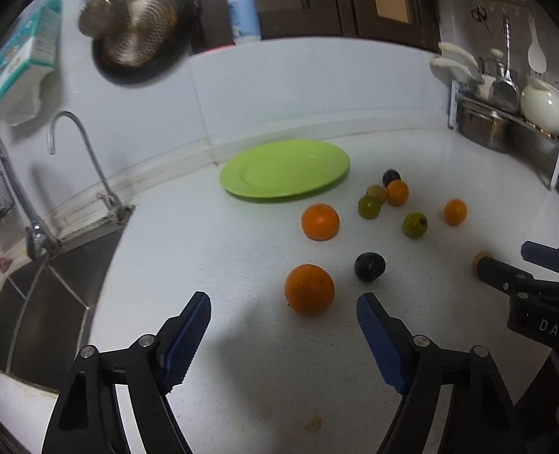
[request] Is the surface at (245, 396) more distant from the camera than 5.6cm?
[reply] yes
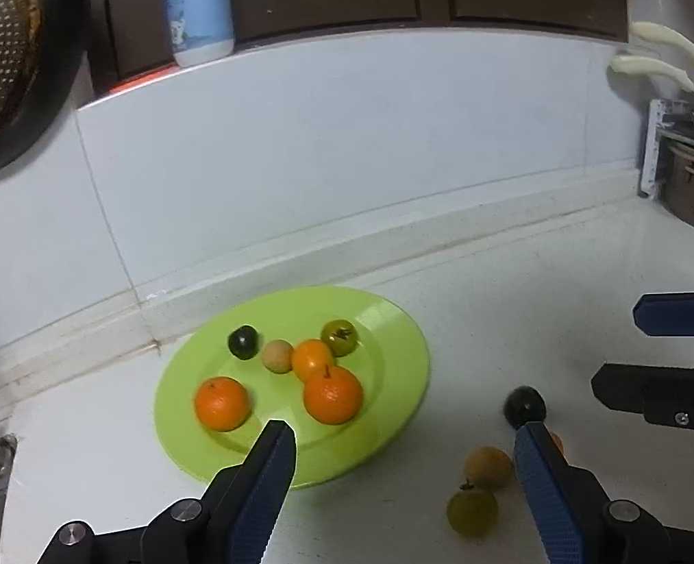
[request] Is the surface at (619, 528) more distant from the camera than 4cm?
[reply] yes
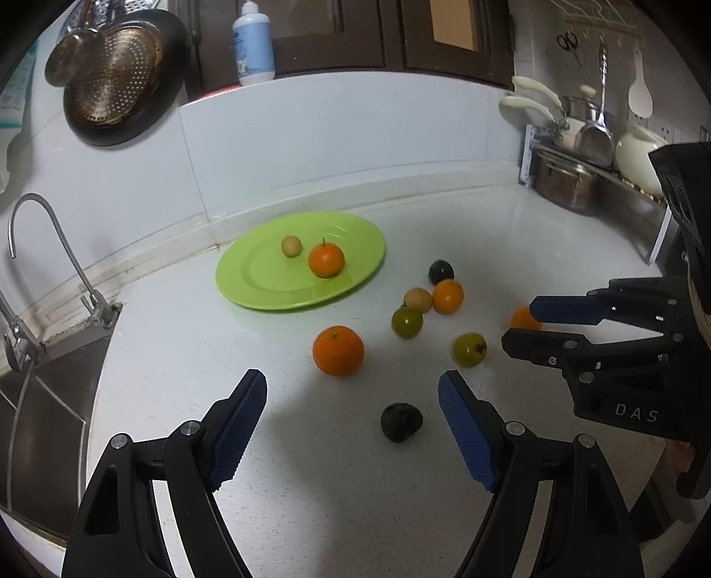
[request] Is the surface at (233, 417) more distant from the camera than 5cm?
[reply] yes
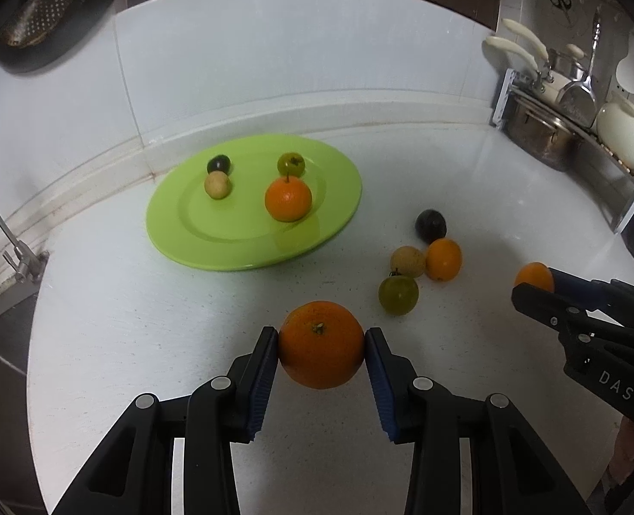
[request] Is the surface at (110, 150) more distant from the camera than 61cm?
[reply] no
